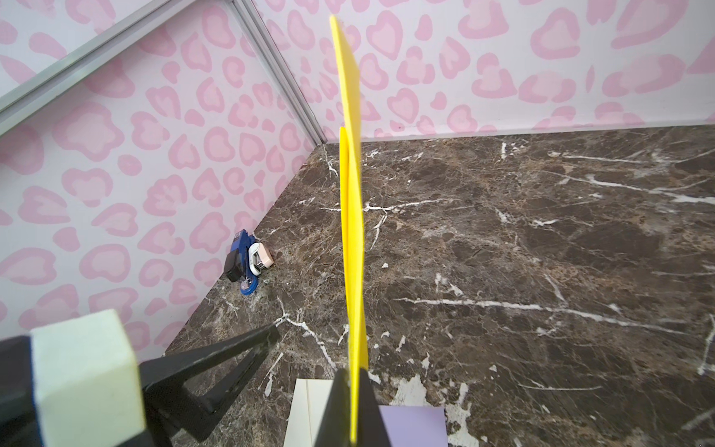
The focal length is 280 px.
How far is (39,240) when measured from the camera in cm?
42.1

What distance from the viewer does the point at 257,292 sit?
0.522 meters

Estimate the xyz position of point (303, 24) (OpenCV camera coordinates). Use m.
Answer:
(-0.112, -0.379, 0.568)

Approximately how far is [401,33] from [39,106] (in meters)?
0.560

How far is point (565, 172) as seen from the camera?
0.408 m

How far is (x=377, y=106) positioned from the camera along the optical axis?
62.9cm

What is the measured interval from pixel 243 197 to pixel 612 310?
0.672m

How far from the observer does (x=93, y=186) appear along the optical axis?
0.463m

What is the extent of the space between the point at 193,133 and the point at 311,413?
535 millimetres

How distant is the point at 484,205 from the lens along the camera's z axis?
430 millimetres

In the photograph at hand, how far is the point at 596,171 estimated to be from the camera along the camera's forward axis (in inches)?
15.40

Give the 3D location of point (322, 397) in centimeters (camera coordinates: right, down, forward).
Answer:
(-4.6, 20.9, 35.3)

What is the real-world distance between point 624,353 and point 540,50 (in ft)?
1.262

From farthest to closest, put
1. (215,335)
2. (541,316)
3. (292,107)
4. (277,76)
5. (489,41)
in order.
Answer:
1. (292,107)
2. (277,76)
3. (215,335)
4. (489,41)
5. (541,316)

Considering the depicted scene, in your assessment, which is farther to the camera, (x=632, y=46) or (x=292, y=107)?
(x=292, y=107)

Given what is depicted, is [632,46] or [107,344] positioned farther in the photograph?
[632,46]

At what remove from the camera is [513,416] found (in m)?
0.272

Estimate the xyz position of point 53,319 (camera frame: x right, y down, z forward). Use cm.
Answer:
(-51.3, 15.0, 44.8)

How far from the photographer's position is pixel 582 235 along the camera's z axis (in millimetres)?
348

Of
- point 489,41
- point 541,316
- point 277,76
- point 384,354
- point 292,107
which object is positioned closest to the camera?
point 541,316

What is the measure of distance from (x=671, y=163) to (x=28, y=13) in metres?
0.885

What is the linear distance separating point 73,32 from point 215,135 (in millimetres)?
241
